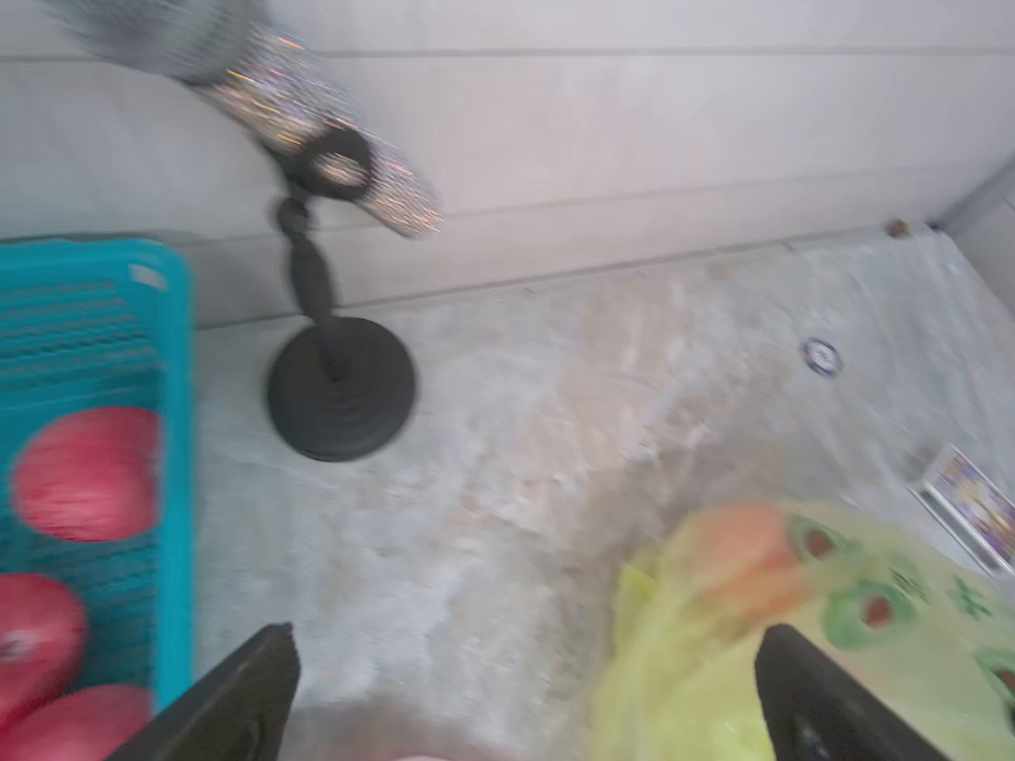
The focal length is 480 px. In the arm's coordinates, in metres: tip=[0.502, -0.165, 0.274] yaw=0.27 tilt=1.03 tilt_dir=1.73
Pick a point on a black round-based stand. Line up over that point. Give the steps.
Black round-based stand: at (343, 386)
Where the gripper would land: (460, 665)
Gap right in the image ≈ -0.099 m
Gap up in the image ≈ 0.166 m
Image right, in the arm's axes = (cos(yaw), sin(yaw)) = (cos(0.27), sin(0.27)) = (0.964, 0.267)
Image up, in the arm's axes = (-sin(yaw), cos(yaw)) = (-0.267, 0.964)
Move = gap right × image right + gap up × image up = -0.099 × (0.964, 0.267) + 0.166 × (-0.267, 0.964) = (-0.140, 0.134) m
Goal = tip + move = (0.502, -0.165) + (-0.140, 0.134) = (0.362, -0.031) m
Distance to move = √((-0.140)² + 0.134²) = 0.194 m
Lined up to begin with (within 0.02 m)? 0.194 ≥ 0.02, so no
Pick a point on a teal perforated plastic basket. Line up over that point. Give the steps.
Teal perforated plastic basket: at (6, 331)
Where the gripper would land: (460, 665)
Gap right in the image ≈ -0.287 m
Gap up in the image ≈ 0.162 m
Image right, in the arm's axes = (cos(yaw), sin(yaw)) = (cos(0.27), sin(0.27)) = (0.964, 0.267)
Image up, in the arm's axes = (-sin(yaw), cos(yaw)) = (-0.267, 0.964)
Move = gap right × image right + gap up × image up = -0.287 × (0.964, 0.267) + 0.162 × (-0.267, 0.964) = (-0.320, 0.080) m
Goal = tip + move = (0.502, -0.165) + (-0.320, 0.080) = (0.182, -0.085) m
Distance to move = √((-0.320)² + 0.080²) = 0.330 m
Lined up to begin with (within 0.02 m)? 0.330 ≥ 0.02, so no
